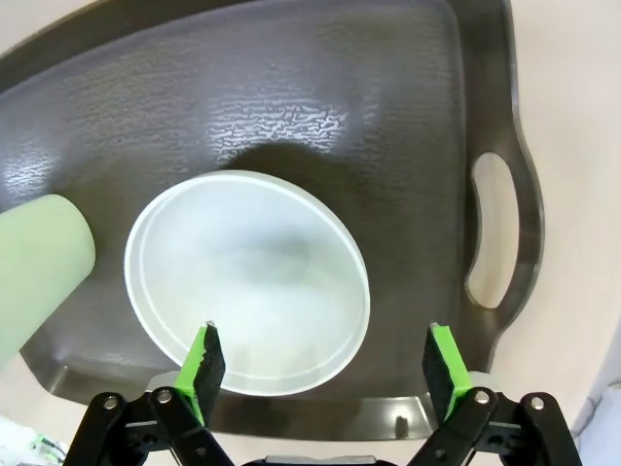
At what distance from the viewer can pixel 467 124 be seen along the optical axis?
16.7 cm

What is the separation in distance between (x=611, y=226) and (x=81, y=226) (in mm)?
333

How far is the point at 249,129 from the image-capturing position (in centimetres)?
17.9

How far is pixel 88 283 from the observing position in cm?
23.7

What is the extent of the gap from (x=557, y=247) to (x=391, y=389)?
0.145m

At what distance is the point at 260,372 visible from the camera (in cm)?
19.3

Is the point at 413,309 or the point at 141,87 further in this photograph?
the point at 413,309

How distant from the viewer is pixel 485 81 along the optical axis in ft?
0.485

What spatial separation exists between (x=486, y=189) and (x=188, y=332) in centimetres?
17.4

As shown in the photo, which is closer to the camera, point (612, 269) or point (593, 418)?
point (612, 269)

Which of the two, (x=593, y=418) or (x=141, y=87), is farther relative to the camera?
(x=593, y=418)

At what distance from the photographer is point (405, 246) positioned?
7.75 inches

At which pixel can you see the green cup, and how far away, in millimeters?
(31, 259), 158 millimeters

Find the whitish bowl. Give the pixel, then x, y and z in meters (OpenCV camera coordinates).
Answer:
[247,283], at (-0.036, 0.029, 0.209)

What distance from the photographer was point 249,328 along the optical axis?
8.20 inches

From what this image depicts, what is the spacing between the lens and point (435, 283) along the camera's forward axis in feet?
0.667

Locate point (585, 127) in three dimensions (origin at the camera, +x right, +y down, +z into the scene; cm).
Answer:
(14.8, -5.8, 15.7)

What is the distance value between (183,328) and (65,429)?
0.360m

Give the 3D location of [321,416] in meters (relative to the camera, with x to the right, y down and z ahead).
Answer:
(0.007, 0.130, 0.245)
